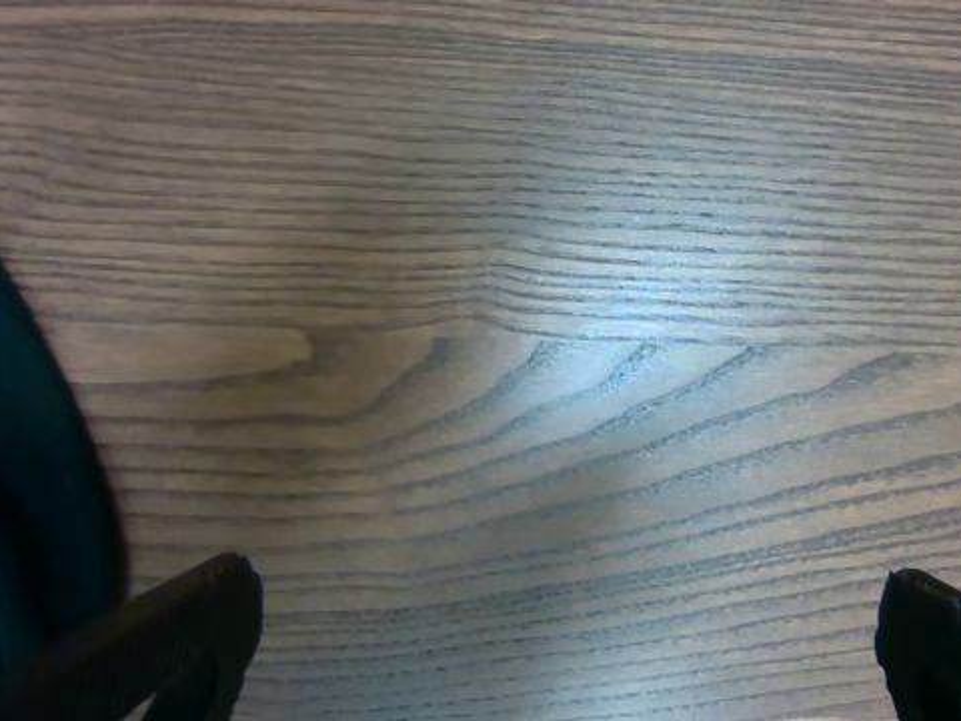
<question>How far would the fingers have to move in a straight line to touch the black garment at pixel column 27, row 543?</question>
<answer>~0.150 m</answer>
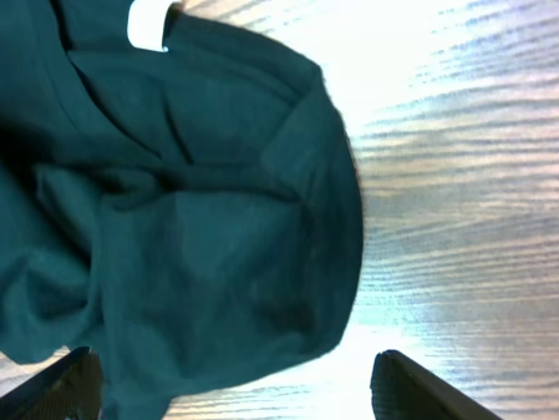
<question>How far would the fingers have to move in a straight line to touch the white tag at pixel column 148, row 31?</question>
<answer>~0.199 m</answer>
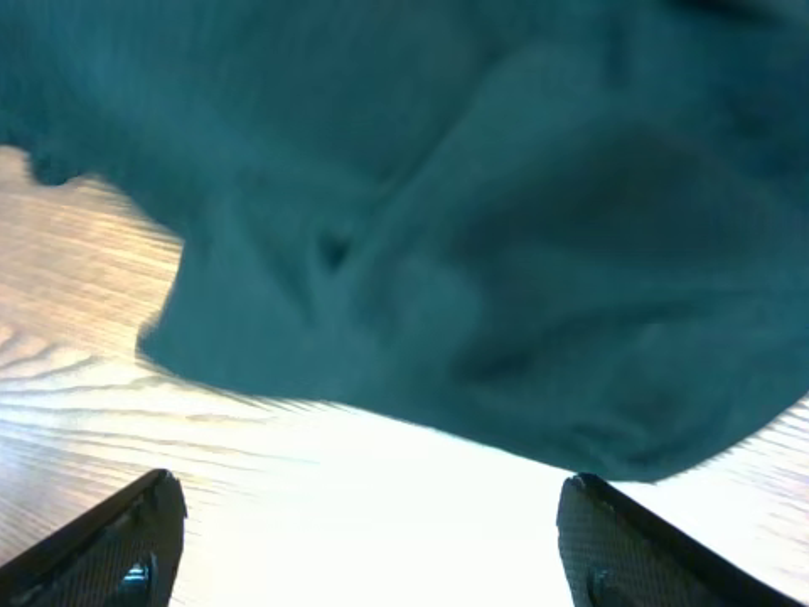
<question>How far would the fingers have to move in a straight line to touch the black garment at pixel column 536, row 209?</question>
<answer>~0.153 m</answer>
